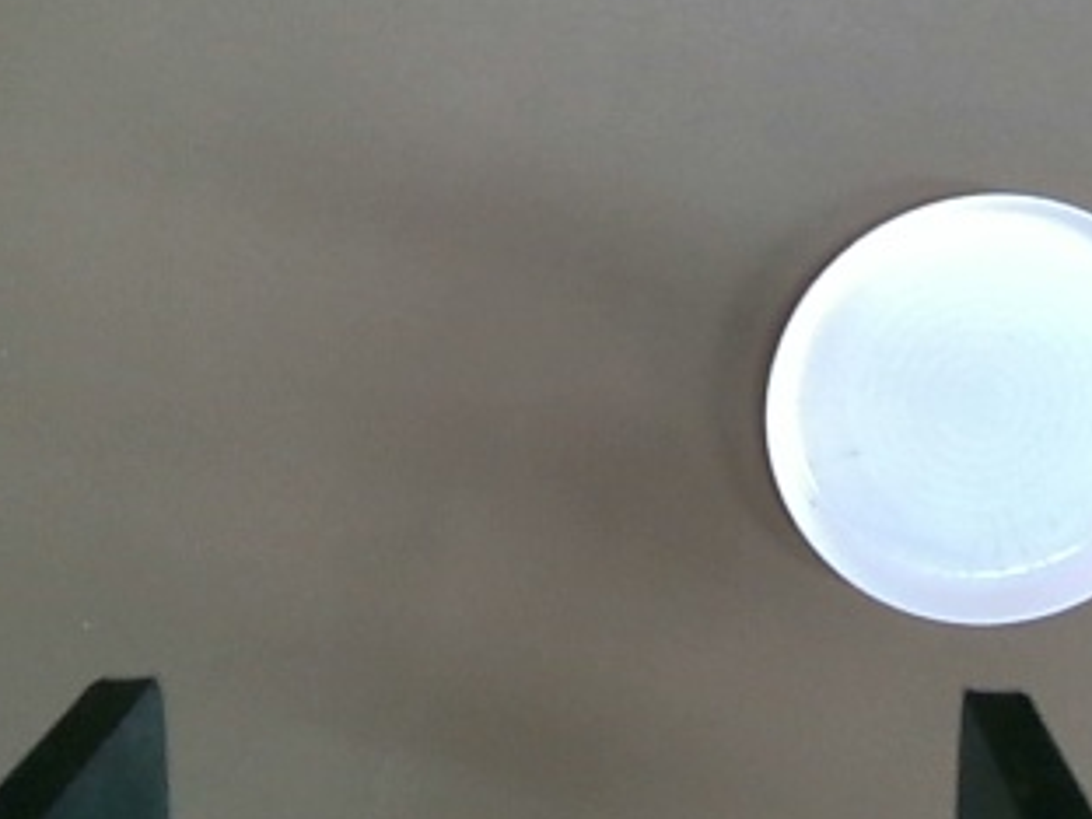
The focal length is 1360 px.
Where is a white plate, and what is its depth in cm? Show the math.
Pixel: (992, 379)
Opposite edges: (990, 197), (990, 621)
Size in pixels = 621 - 197 = 424 px
True size ≈ 18.4 cm
Depth = focal length * true size / size in pixels = 1360 * 18.4 / 424 = 59.0 cm
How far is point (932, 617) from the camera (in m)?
0.58
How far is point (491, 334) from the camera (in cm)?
57.6
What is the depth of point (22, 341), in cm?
58.1
